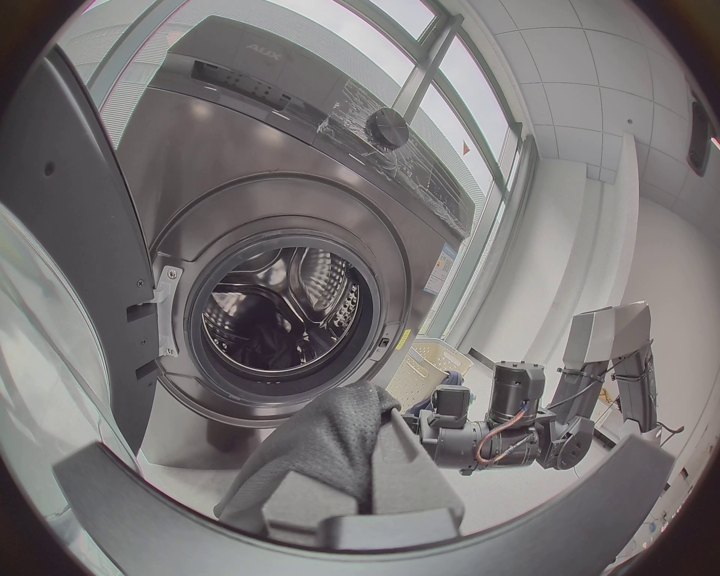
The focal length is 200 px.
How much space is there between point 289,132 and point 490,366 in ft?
8.506

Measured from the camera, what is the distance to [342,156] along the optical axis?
21.5 centimetres

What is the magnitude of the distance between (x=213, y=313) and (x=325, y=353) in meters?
0.333

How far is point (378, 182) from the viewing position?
25.4cm

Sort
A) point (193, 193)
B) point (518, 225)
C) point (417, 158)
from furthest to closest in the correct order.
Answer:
point (518, 225), point (417, 158), point (193, 193)

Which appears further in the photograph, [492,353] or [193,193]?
[492,353]

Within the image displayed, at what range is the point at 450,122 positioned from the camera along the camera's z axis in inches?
44.43

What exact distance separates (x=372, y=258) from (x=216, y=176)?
243 mm

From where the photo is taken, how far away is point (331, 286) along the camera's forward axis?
2.082 feet

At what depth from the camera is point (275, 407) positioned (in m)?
0.322

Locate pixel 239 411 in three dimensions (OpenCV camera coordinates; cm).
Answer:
(-22.1, 22.9, 28.6)

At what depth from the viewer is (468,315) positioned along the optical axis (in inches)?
77.88

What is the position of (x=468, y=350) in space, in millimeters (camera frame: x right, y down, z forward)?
(1281, 751, 2058)

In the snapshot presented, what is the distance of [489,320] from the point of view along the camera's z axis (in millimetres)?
1968

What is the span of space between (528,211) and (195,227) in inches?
111.02

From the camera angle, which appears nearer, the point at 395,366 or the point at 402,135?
the point at 402,135

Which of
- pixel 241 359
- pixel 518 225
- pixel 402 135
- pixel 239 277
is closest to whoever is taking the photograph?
pixel 402 135

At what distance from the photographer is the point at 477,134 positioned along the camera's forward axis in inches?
50.19

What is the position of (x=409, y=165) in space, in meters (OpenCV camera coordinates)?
(0.075, -0.183, 0.261)

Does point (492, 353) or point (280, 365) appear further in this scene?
point (492, 353)

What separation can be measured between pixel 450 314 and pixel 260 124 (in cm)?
218.0

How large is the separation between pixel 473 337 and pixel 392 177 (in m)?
2.300

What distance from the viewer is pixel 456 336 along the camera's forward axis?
6.658 feet
